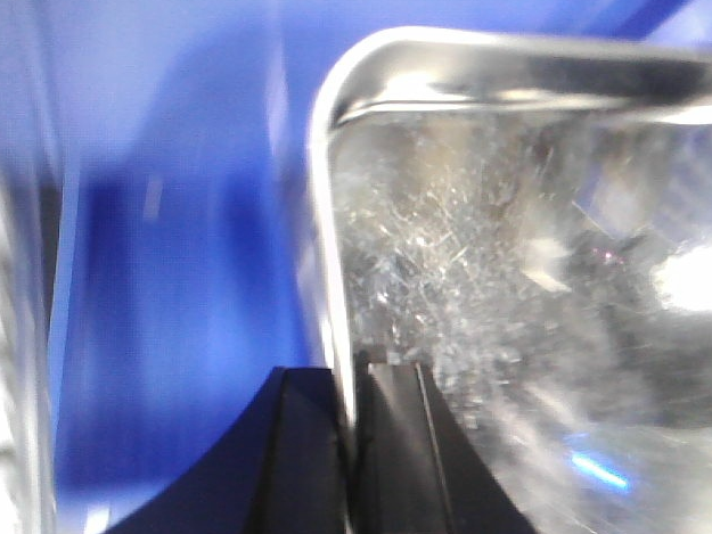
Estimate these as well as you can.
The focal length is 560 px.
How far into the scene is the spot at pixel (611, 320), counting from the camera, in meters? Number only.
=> 0.197
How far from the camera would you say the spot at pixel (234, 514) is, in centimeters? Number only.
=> 6.7
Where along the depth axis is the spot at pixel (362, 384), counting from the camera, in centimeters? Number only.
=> 10.3
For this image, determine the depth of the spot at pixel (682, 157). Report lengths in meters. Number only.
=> 0.219
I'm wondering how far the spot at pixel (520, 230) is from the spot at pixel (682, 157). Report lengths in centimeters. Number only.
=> 8.0
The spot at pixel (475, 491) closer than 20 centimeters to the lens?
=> Yes
